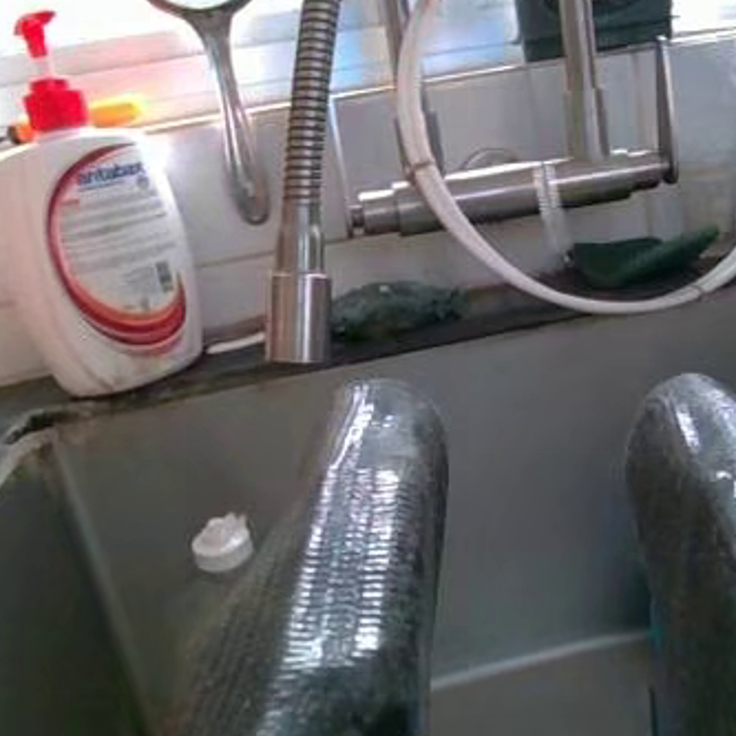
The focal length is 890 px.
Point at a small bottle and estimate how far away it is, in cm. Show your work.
Pixel: (98, 264)
Edge pixels: (35, 13), (129, 388)
Span in the image = sqrt((129 - 35)**2 + (388 - 13)**2) = 387 px
Actual span ~ 19.1 cm
Depth = focal length * actual span / span in the image = 890 * 19.1 / 387 = 43.9 cm
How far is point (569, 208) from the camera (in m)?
0.50
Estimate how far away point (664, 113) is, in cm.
50.8
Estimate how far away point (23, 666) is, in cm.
37.3
